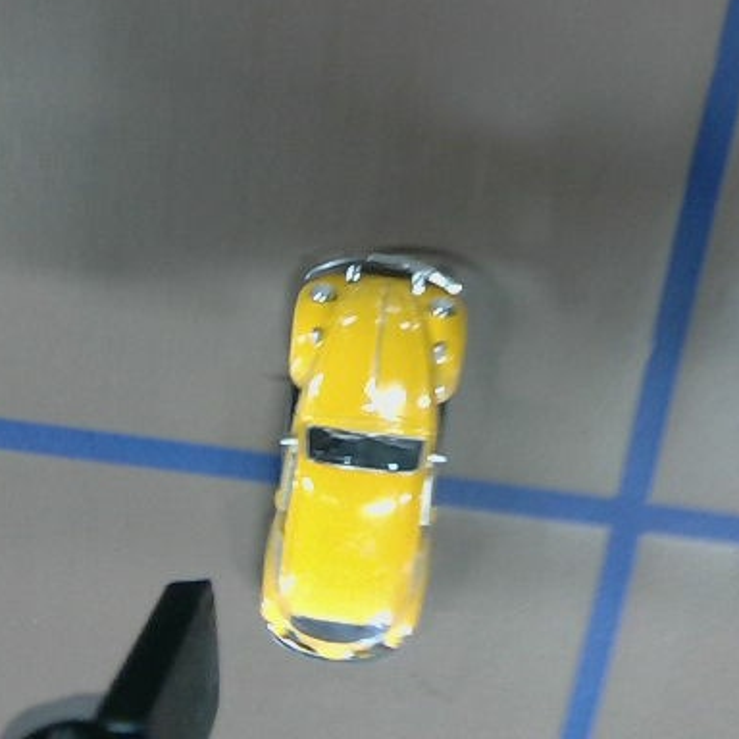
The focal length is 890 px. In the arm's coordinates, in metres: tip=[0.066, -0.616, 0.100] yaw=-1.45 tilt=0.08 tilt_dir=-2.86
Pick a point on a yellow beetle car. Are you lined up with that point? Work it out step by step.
Yellow beetle car: at (378, 326)
Going straight down, the gripper lands at: (450, 405)
Offset right in the picture ≈ -0.019 m
Offset up in the picture ≈ 0.033 m
Picture right, in the arm's axes = (cos(yaw), sin(yaw)) = (cos(-1.45), sin(-1.45)) = (0.121, -0.993)
Picture up, in the arm's axes = (-sin(yaw), cos(yaw)) = (0.993, 0.121)
Move = offset right × picture right + offset up × picture up = -0.019 × (0.121, -0.993) + 0.033 × (0.993, 0.121) = (0.030, 0.023) m
Target = tip + move = (0.066, -0.616) + (0.030, 0.023) = (0.096, -0.593) m
Distance to move = √(0.030² + 0.023²) = 0.038 m
Lined up (within 0.02 m)? 0.038 ≥ 0.02, so no
